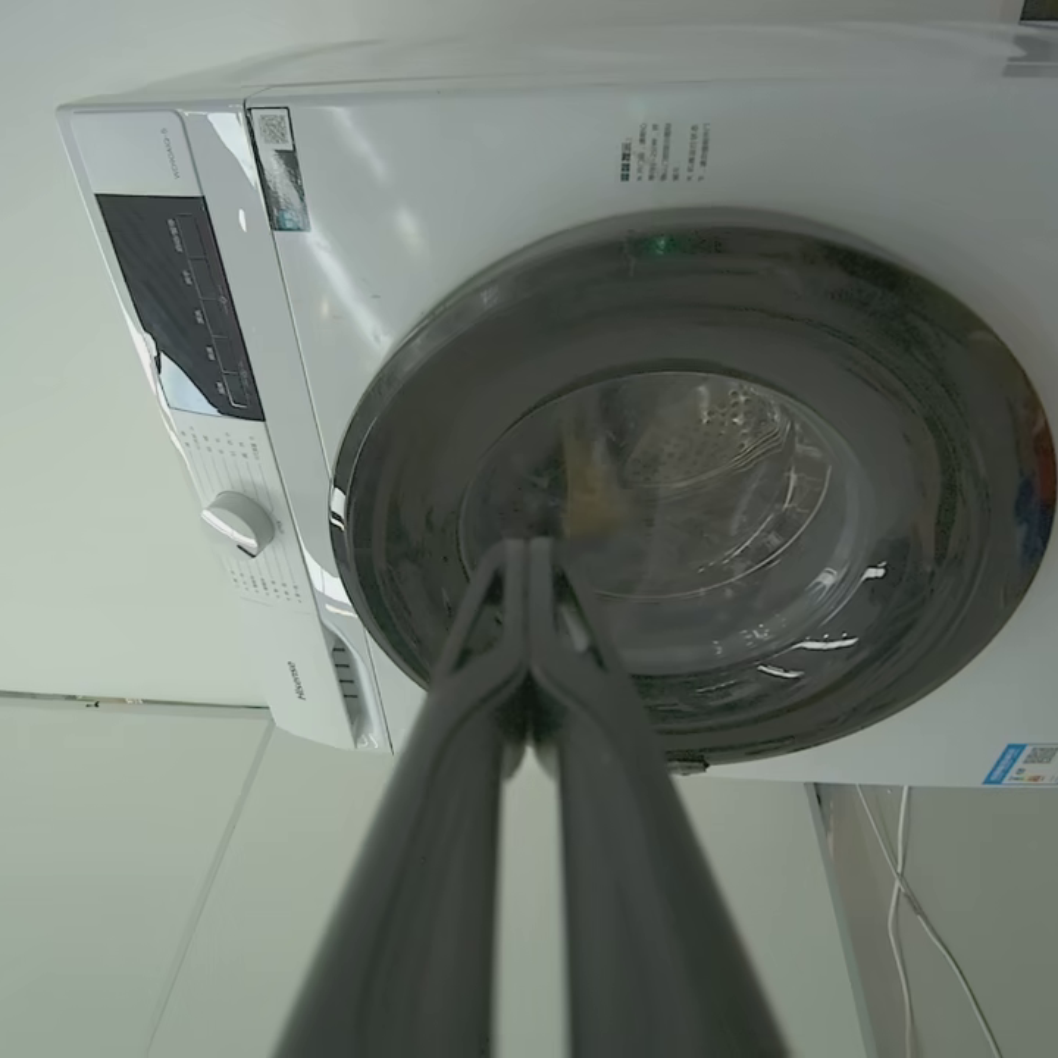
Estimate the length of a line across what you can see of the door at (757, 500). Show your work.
True size ≈ 45.1 cm
Opposite edges: (376, 378), (1025, 587)
Apparent size = √((1025 - 376)² + (587 - 378)²) = 682 px
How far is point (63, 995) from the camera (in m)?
1.243
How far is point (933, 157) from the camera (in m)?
0.371
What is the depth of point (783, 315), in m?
0.395
